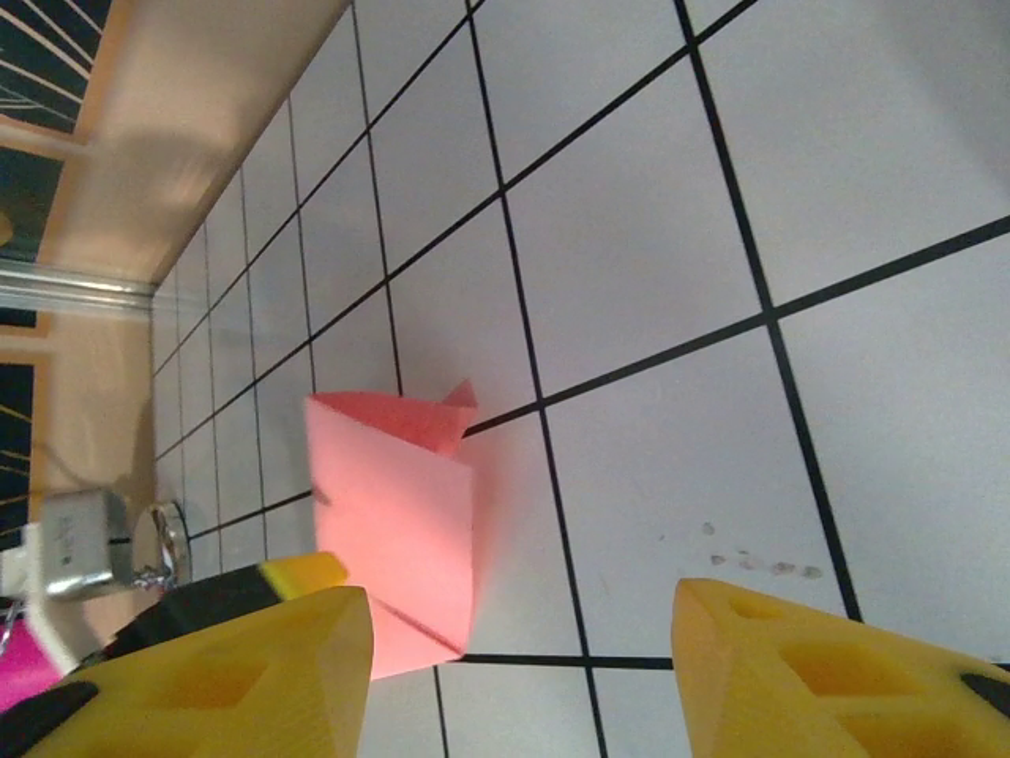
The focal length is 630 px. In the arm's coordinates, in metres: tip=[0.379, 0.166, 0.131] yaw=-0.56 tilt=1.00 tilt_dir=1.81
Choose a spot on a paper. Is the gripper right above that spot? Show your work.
Paper: at (395, 496)
Spot straight below the gripper: (836, 551)
Error right in the picture ≈ -0.170 m
Error up in the picture ≈ 0.016 m
Picture right, in the arm's axes = (cos(yaw), sin(yaw)) = (cos(-0.56), sin(-0.56)) = (0.847, -0.531)
Picture up, in the arm's axes = (-sin(yaw), cos(yaw)) = (0.531, 0.847)
Move = error right · picture right + error up · picture up = -0.170 · (0.847, -0.531) + 0.016 · (0.531, 0.847) = (-0.135, 0.104) m
New position = tip + move = (0.379, 0.166) + (-0.135, 0.104) = (0.244, 0.270) m
Distance to move = √((-0.135)² + 0.104²) = 0.170 m
Lined up (within 0.02 m)? 0.170 ≥ 0.02, so no
